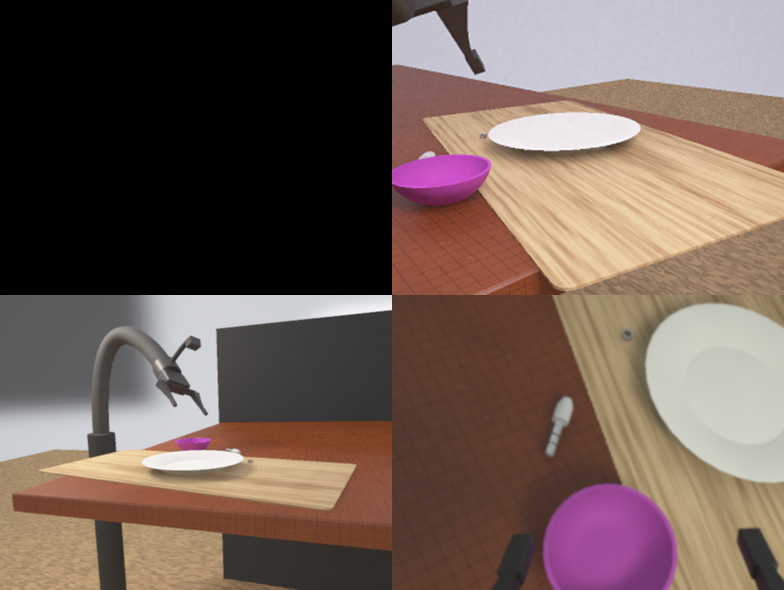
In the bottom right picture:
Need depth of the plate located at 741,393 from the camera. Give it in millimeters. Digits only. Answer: 320
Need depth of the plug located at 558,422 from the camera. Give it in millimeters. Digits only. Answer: 274
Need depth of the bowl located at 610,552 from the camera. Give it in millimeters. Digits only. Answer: 239
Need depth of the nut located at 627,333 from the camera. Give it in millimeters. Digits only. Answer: 332
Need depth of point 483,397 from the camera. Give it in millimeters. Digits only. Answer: 285
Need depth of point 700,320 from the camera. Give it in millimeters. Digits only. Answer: 338
